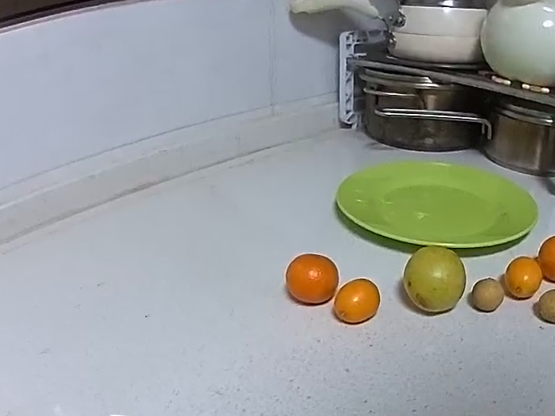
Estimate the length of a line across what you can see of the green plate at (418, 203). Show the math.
Actual size ≈ 22.1 cm
Edge pixels: (337, 194), (537, 213)
Size in pixels = sqrt((537 - 337)^2 + (213 - 194)^2) = 201 px
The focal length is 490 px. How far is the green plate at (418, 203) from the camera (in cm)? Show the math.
Depth = focal length * actual size / size in pixels = 490 * 22.1 / 201 = 53.9 cm
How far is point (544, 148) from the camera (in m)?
0.626
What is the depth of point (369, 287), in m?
0.372
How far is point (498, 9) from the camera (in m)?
0.538
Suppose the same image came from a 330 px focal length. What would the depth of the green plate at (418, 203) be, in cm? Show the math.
Depth = focal length * actual size / size in pixels = 330 * 22.1 / 201 = 36.3 cm
